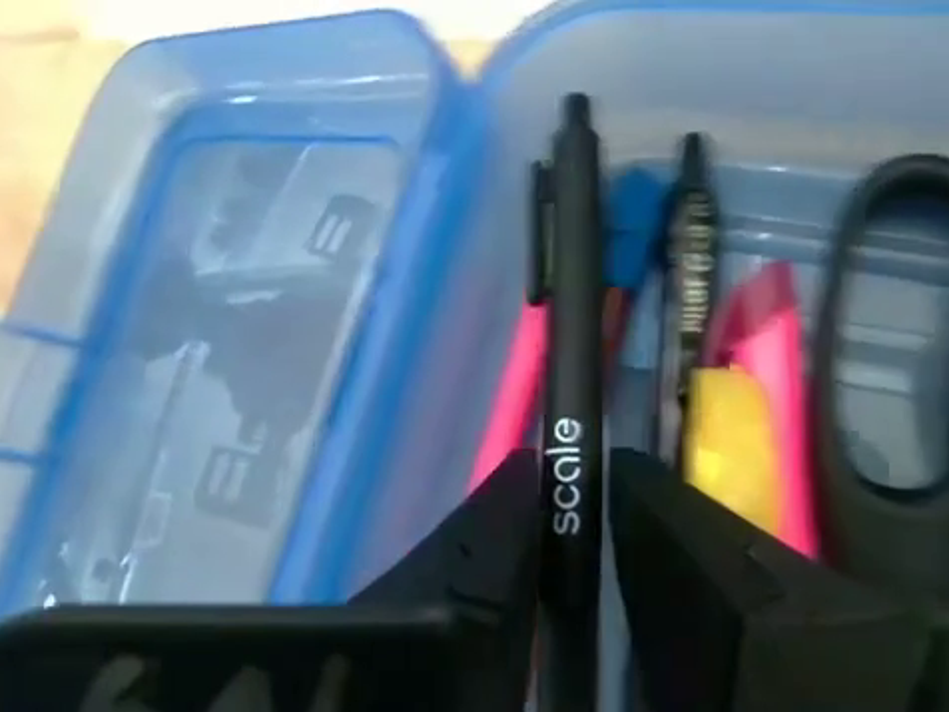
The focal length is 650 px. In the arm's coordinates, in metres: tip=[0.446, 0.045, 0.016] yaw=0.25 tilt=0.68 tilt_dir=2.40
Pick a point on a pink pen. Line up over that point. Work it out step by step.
Pink pen: at (511, 421)
Where the gripper would land: (598, 473)
Gap right in the picture ≈ -0.013 m
Gap up in the picture ≈ 0.010 m
Picture right, in the arm's axes = (cos(yaw), sin(yaw)) = (cos(0.25), sin(0.25)) = (0.969, 0.247)
Picture up, in the arm's axes = (-sin(yaw), cos(yaw)) = (-0.247, 0.969)
Move = gap right * picture right + gap up * picture up = -0.013 * (0.969, 0.247) + 0.010 * (-0.247, 0.969) = (-0.015, 0.006) m
New position = tip + move = (0.446, 0.045) + (-0.015, 0.006) = (0.431, 0.051) m
Distance to move = sqrt((-0.015)^2 + 0.006^2) = 0.016 m
Lined up already (within 0.02 m)? 0.016 < 0.02, so yes
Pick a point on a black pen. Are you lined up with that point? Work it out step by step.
Black pen: at (567, 379)
Where the gripper would land: (598, 473)
Gap right in the picture ≈ 0.005 m (measured parallel to the ground, though from here the point appears left of the landing spot)
Gap up in the picture ≈ 0.013 m
Picture right, in the arm's axes = (cos(yaw), sin(yaw)) = (cos(0.25), sin(0.25)) = (0.969, 0.247)
Picture up, in the arm's axes = (-sin(yaw), cos(yaw)) = (-0.247, 0.969)
Move = gap right * picture right + gap up * picture up = 0.005 * (0.969, 0.247) + 0.013 * (-0.247, 0.969) = (0.002, 0.014) m
New position = tip + move = (0.446, 0.045) + (0.002, 0.014) = (0.448, 0.059) m
Distance to move = sqrt(0.002^2 + 0.014^2) = 0.014 m
Lined up (within 0.02 m)? 0.014 < 0.02, so yes
